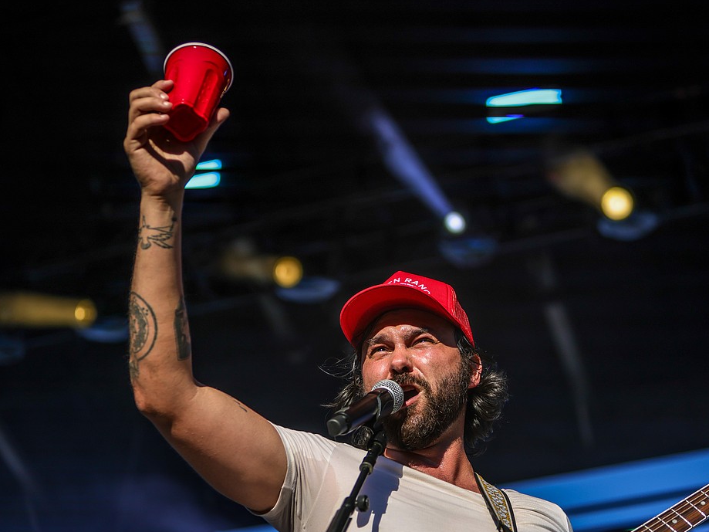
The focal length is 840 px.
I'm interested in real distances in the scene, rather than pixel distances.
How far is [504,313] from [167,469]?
3.89 metres

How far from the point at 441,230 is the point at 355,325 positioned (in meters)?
3.87

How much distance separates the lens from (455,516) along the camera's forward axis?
2.14 meters

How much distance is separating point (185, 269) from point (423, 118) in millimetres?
2408

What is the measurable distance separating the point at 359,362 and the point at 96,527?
7100 millimetres

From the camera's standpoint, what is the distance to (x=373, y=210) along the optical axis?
6.97 m

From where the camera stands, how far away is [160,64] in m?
5.61

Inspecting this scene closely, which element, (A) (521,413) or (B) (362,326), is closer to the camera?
(B) (362,326)

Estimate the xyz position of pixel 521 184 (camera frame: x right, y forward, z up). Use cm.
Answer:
(132, 655, 64)

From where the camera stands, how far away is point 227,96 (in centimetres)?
584

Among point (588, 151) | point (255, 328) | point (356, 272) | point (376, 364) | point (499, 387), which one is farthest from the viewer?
point (255, 328)

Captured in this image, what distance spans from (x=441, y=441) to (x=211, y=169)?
4596mm

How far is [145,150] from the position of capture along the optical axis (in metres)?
1.76

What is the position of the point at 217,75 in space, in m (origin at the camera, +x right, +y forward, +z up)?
(-0.29, 1.76, 0.40)

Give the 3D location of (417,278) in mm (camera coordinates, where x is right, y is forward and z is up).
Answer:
(191, 2523, -37)

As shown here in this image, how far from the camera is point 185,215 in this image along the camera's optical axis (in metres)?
7.06

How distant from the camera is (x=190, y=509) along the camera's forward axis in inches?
346

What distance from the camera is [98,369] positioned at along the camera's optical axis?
28.6 ft

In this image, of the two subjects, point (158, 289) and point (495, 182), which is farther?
point (495, 182)

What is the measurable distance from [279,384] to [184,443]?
22.7ft

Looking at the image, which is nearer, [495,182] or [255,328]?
[495,182]

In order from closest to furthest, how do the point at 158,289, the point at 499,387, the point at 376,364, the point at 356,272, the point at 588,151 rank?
the point at 158,289, the point at 376,364, the point at 499,387, the point at 588,151, the point at 356,272

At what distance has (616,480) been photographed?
7737mm
